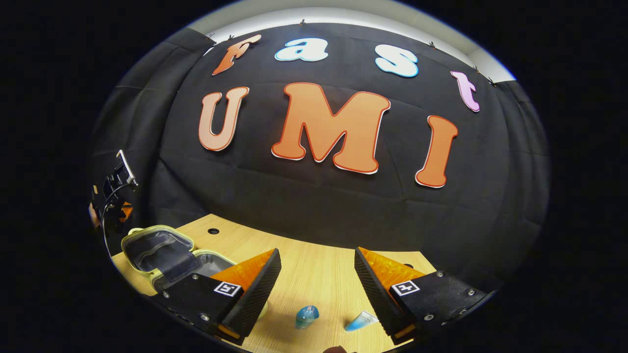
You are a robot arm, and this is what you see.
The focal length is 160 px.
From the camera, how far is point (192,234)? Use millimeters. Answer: About 458 millimeters.
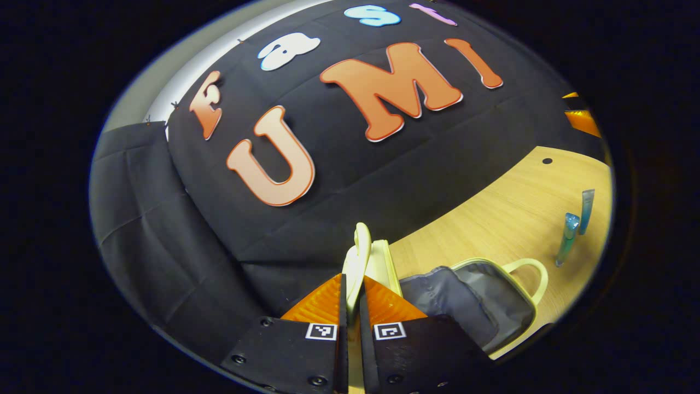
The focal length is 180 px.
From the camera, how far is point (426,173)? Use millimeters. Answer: About 522 millimeters.
